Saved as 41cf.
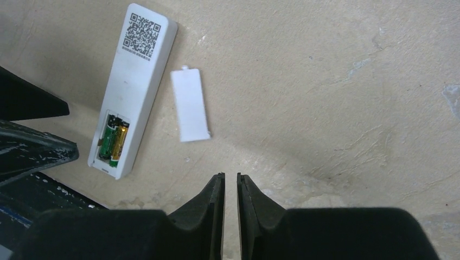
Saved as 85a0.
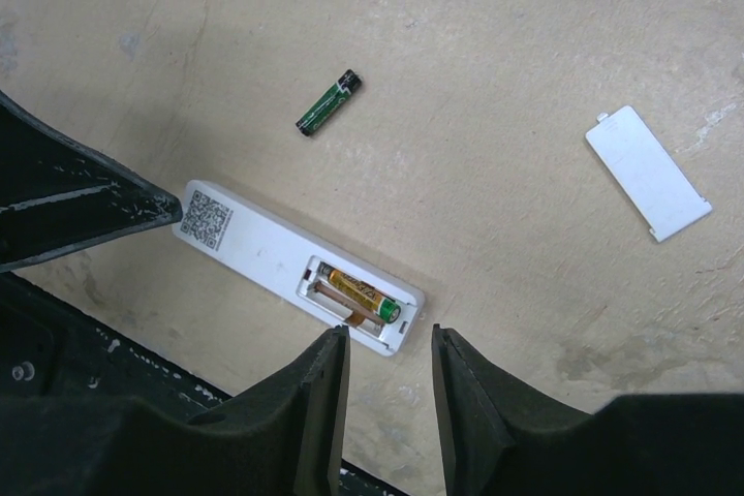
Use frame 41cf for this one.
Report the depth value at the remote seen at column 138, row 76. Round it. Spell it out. Seven inches.
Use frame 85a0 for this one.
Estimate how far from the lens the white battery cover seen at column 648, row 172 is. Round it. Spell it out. Eight inches.
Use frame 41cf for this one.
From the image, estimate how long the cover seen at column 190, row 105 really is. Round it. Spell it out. Three inches.
